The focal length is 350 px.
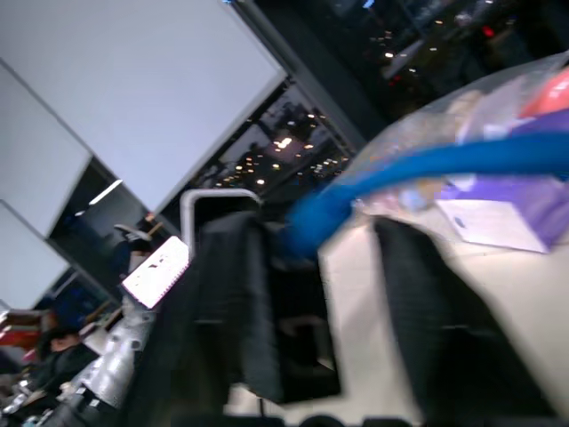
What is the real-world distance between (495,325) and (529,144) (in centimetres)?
3.6

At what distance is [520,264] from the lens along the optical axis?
0.296 m

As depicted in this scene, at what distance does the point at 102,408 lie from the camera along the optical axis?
252mm

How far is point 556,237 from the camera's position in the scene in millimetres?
289

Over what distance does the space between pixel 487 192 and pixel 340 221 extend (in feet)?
0.889

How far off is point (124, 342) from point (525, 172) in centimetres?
29.0

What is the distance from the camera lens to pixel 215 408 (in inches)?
2.80

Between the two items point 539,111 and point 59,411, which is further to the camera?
point 539,111

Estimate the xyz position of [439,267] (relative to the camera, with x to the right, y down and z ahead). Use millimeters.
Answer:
(35, 12, 77)

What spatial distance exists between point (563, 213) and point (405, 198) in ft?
0.705

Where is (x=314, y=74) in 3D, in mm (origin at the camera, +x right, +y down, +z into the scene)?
(107, -428, 1077)

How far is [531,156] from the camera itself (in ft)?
0.220

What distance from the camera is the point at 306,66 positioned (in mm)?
1050

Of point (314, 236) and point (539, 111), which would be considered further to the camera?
point (539, 111)

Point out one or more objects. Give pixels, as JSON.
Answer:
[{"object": "blue Ethernet cable", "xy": [428, 164]}]

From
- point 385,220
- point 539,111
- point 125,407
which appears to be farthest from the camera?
point 539,111

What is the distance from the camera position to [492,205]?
11.75 inches

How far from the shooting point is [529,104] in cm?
44.3
